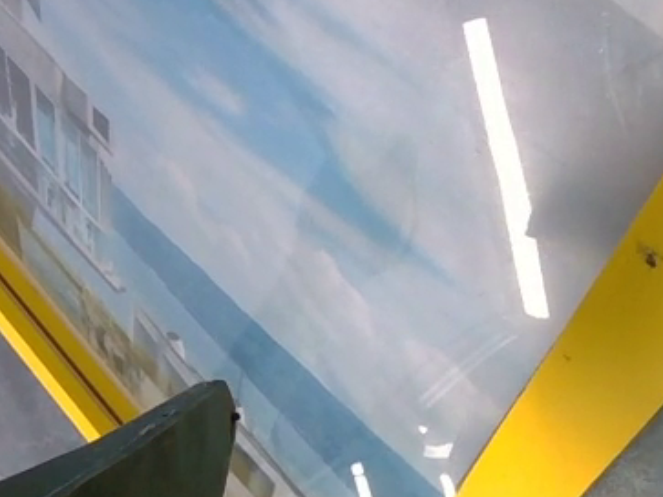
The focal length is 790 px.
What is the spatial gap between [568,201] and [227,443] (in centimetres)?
7.7

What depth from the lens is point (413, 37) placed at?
153 millimetres

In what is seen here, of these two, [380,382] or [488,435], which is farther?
[380,382]

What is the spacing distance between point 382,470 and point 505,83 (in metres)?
0.129

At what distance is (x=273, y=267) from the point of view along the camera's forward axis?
0.226 metres

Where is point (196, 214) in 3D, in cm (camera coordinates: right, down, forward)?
(-3.9, -1.0, 24.6)

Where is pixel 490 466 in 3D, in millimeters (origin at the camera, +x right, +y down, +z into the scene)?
(36, 49, 172)

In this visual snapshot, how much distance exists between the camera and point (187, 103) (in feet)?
0.737

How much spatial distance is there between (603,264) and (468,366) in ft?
0.163

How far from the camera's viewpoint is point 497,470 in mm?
171

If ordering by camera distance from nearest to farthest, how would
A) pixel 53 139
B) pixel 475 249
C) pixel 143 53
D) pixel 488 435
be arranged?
pixel 475 249
pixel 488 435
pixel 143 53
pixel 53 139

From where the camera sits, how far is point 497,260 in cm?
15.9

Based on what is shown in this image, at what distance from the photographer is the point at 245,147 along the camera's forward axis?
212 mm

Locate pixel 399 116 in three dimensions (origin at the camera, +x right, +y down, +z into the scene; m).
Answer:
(0.014, -0.027, 0.165)

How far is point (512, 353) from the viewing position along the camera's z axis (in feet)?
0.548

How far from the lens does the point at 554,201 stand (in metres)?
0.143

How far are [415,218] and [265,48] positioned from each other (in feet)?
0.173

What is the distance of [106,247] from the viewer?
0.312 meters

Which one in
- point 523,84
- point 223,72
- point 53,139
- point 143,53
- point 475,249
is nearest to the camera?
point 523,84

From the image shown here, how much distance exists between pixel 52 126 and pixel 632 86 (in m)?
0.230

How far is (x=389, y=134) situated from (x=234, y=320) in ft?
0.355

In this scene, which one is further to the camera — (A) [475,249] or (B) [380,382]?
(B) [380,382]
